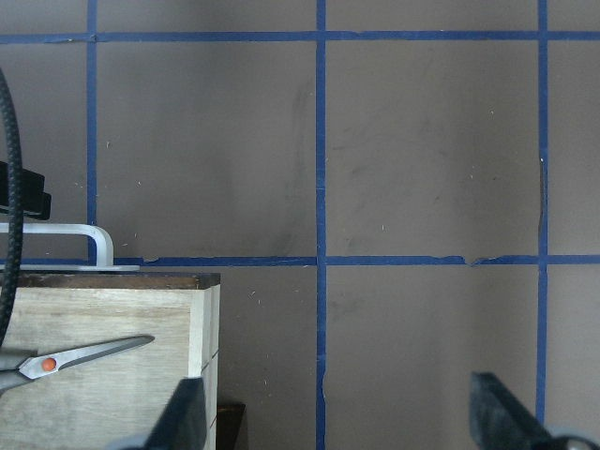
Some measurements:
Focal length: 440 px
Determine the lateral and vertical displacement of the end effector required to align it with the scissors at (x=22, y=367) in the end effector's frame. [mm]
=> Left: 234 millimetres / down: 73 millimetres.
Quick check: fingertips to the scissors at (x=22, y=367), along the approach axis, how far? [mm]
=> 172 millimetres.
